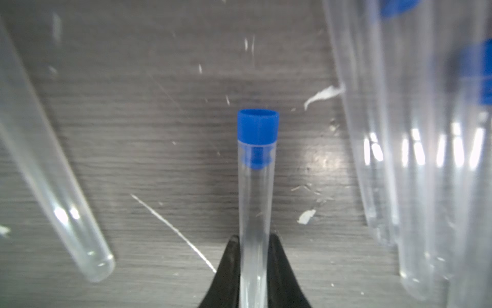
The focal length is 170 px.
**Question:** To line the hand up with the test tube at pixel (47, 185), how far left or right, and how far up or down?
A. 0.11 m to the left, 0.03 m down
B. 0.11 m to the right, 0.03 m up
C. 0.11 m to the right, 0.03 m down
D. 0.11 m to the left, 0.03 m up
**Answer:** D

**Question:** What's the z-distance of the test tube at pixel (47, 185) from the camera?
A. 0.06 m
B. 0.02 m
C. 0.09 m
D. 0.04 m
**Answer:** C

